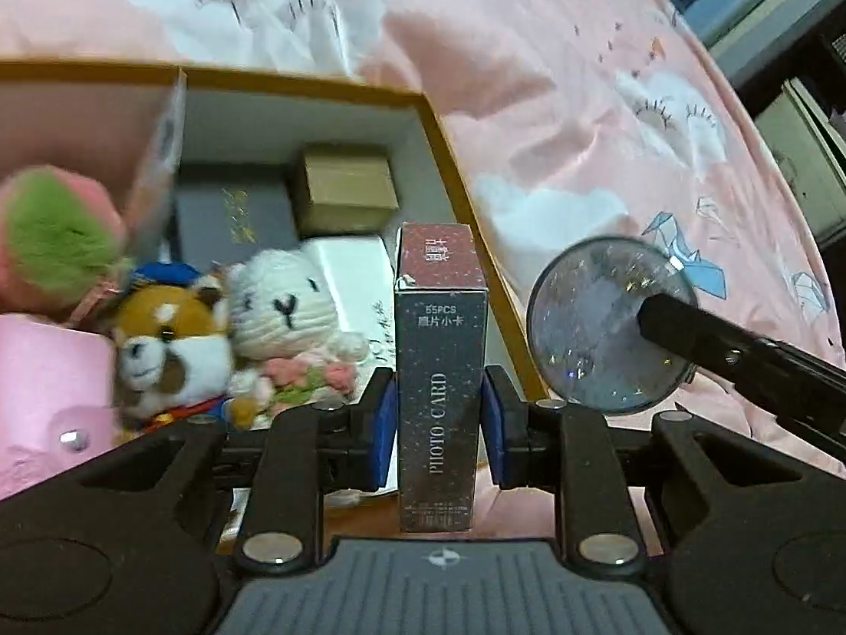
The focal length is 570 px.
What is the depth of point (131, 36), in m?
0.333
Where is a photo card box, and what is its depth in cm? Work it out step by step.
Location: (440, 378)
Endpoints: (396, 378), (482, 378)
Span in pixels = 482 - 396 = 86 px
Physical span ~ 1.9 cm
Depth = focal length * physical span / span in pixels = 570 * 1.9 / 86 = 12.6 cm
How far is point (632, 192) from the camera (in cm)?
47.4
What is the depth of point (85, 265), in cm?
22.5
